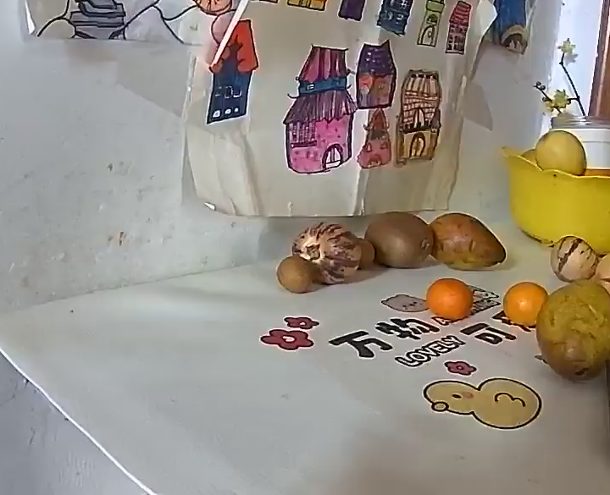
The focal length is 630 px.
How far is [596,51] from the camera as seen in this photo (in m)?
0.775

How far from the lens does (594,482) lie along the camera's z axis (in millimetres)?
250

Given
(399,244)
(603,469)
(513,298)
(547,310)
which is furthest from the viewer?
(399,244)

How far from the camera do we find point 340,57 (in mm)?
533

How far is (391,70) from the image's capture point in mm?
582

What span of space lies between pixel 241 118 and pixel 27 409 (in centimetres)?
26.6

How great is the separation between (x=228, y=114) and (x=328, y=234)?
0.394 ft

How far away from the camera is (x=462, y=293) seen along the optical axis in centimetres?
43.8

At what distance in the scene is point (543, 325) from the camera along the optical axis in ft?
1.183

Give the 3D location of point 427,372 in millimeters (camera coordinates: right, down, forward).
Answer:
(70, 71, 351)

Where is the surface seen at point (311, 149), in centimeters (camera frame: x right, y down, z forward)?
(0.5, -8.4, 53.8)

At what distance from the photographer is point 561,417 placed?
309 mm

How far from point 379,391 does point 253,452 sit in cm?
9.2

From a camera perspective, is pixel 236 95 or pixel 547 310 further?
pixel 236 95

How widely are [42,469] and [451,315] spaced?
319mm

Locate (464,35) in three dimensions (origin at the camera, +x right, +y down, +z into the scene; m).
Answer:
(0.169, -0.239, 0.657)

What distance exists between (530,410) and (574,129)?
0.452 m

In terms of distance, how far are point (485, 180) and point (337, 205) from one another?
0.291 m

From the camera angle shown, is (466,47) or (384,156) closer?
(384,156)

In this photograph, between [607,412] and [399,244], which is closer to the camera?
[607,412]

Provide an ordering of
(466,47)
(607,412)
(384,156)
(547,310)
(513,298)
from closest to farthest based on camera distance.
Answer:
(607,412) < (547,310) < (513,298) < (384,156) < (466,47)

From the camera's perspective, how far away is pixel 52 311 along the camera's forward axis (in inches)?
15.01

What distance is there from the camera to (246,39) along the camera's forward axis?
462 mm
